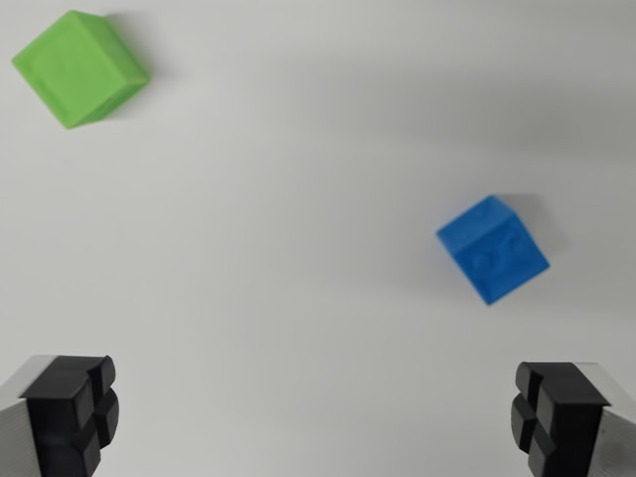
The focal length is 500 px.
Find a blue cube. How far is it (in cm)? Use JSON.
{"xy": [489, 242], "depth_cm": 36.8}
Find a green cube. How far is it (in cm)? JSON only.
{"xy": [82, 70], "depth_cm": 32.9}
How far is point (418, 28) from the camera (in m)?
0.37
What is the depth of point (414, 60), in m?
0.37
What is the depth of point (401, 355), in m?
0.45
